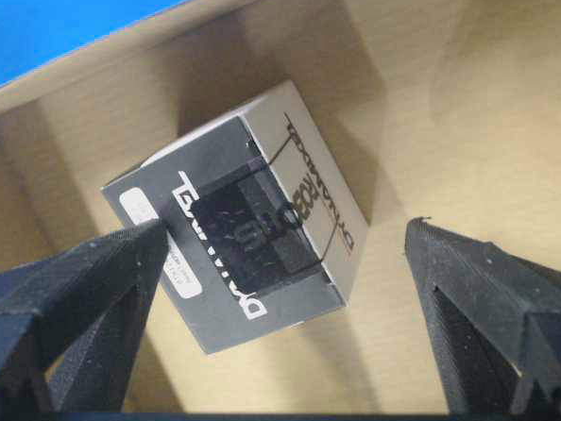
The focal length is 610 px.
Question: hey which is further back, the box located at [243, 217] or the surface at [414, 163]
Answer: surface at [414, 163]

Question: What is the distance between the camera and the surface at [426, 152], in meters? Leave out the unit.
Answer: 0.19

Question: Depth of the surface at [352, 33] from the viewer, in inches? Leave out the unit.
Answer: 7

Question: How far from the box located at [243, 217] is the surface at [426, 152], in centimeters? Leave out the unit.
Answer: 7

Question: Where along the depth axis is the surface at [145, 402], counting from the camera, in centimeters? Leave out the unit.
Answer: 26

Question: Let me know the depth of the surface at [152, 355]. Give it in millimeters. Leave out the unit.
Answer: 247

